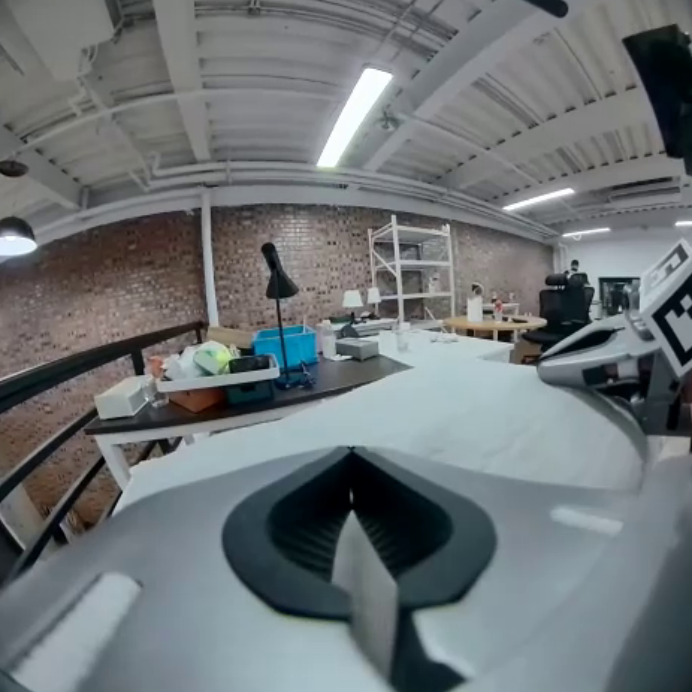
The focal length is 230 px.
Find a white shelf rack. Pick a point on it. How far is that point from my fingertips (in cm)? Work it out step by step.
Where the fingertips would meet: at (359, 440), depth ≈ 11.0 cm
White shelf rack: at (432, 235), depth ≈ 283.3 cm
Ahead = object depth - fingertip depth = 283.3 - 11.0 = 272.3 cm
Right of the fingertips ≈ 120.7 cm
Down from the fingertips ≈ -144.9 cm
Straight-line distance = √(ahead² + right² + down²) = √(272.3² + 120.7² + (-144.9)²) = 331.2 cm
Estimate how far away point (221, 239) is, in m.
2.438
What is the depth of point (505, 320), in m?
1.761
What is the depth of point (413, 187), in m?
2.775
